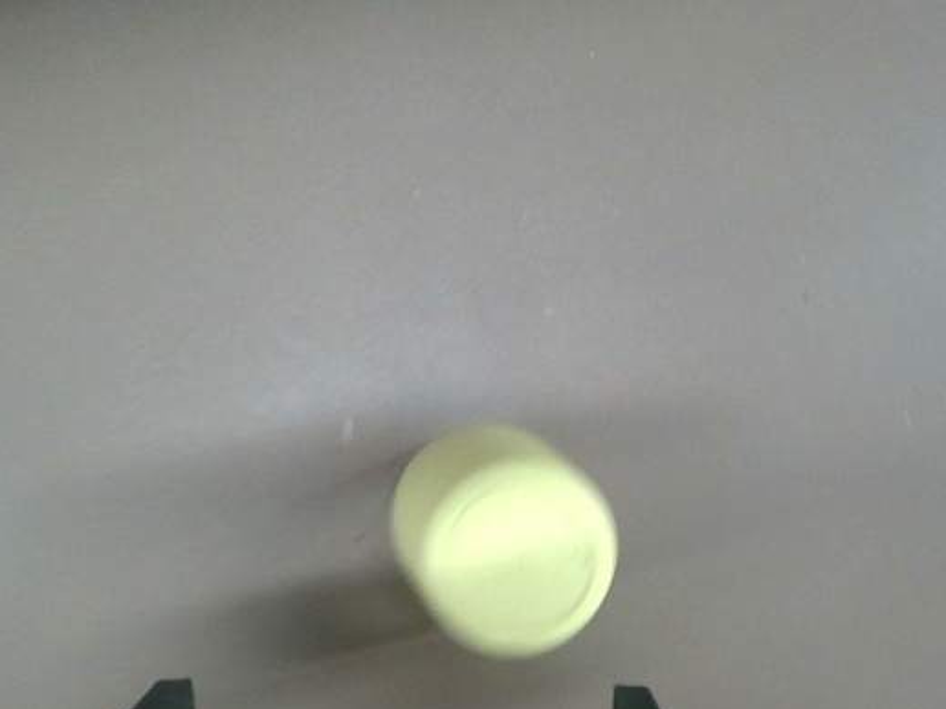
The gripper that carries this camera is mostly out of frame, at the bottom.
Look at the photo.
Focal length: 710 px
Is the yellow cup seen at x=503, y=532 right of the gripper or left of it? Right
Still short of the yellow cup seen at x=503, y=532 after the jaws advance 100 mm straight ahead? Nope
